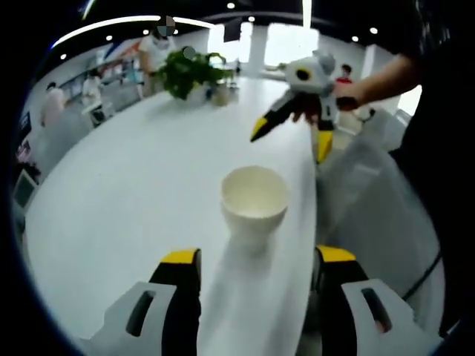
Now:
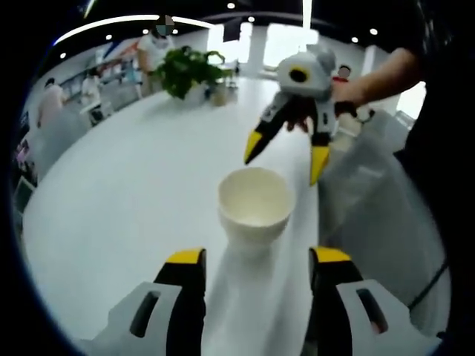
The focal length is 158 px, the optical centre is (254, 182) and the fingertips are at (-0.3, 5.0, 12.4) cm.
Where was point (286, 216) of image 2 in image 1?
[285, 207]
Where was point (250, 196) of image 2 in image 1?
[251, 192]
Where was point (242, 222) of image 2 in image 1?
[243, 214]
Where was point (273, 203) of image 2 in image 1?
[272, 196]
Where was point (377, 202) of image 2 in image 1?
[373, 198]
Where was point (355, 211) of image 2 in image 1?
[353, 208]
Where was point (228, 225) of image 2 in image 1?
[231, 217]
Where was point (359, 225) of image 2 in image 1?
[356, 221]
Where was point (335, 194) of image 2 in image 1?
[332, 192]
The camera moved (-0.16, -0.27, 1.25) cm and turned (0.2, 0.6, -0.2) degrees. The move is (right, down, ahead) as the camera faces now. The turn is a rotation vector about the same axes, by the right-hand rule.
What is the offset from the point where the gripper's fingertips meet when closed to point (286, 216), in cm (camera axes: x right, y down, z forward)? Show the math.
Same point in image 1: (285, 207)
Lens distortion: small
With the camera's turn undone = (285, 207) rotated by (-0.2, -0.6, 0.2) degrees = (283, 208)
Shift in y = 208 - 216 = -8 px, too small to triangulate
Estimated depth ~ 13.5 cm
Right of the camera ~ 2.9 cm
Down from the camera ~ 2.9 cm
Offset = (right, down, depth) - fingertips = (2.9, 2.9, 13.5) - (-0.3, 5.0, 12.4) = (3.2, -2.1, 1.1) cm
If I closed now, would that point be between the fingertips? no
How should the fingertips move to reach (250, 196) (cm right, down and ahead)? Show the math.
Same point in image 1: (251, 192)
Lens distortion: small
With the camera's turn undone = (251, 192) rotated by (-0.2, -0.6, 0.2) degrees = (249, 193)
Shift in y = 193 - 196 = -3 px, too small to triangulate
Estimated depth ~ 16.6 cm
Right of the camera = (x - centre x) * depth / focal length = (250 - 254) * 16.6 / 158 = -0.4 cm
Down from the camera = (y - centre y) * depth / focal length = (196 - 182) * 16.6 / 158 = 1.5 cm
Offset = (right, down, depth) - fingertips = (-0.4, 1.5, 16.6) - (-0.3, 5.0, 12.4) = (-0.1, -3.5, 4.2) cm
If I closed now, would that point be between the fingertips? no
